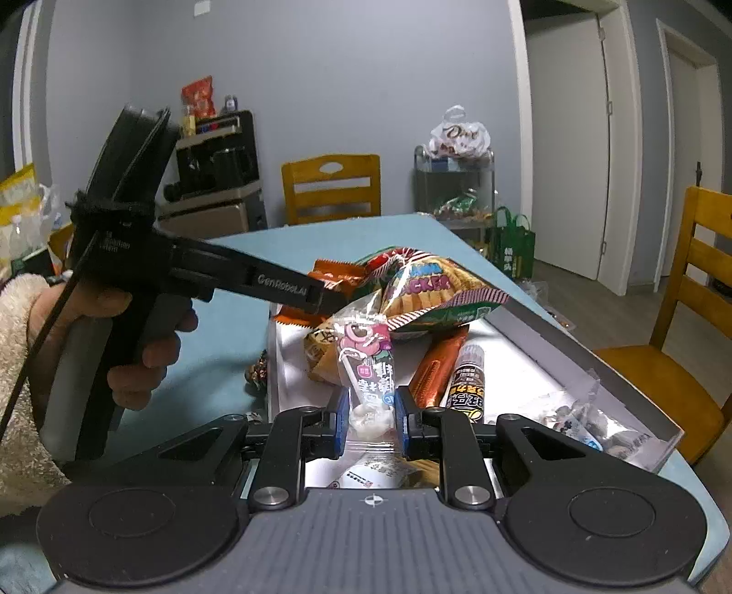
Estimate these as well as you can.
What is the depth value of the spot at (x=597, y=230)? Give it in cm. 204
Give me the range from the camera to the spot at (x=439, y=188). Give it in cm. 151
Q: distance between the spot at (x=501, y=347) and the spot at (x=88, y=216)? Give it in cm. 29
